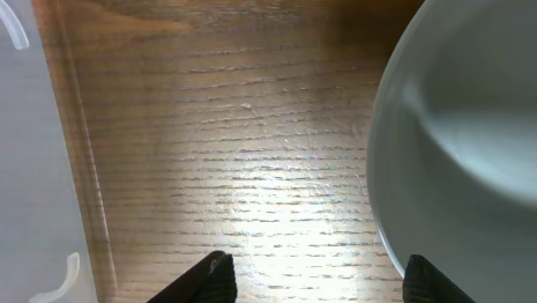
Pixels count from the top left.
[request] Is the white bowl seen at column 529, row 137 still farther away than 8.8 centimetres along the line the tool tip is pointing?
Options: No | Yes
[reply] No
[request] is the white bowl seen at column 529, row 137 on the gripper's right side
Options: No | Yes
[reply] Yes
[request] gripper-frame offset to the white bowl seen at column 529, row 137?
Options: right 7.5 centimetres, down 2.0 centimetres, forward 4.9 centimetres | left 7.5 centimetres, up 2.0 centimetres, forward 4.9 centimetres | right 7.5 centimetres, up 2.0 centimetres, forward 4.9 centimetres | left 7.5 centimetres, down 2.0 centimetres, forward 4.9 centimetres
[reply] right 7.5 centimetres, up 2.0 centimetres, forward 4.9 centimetres
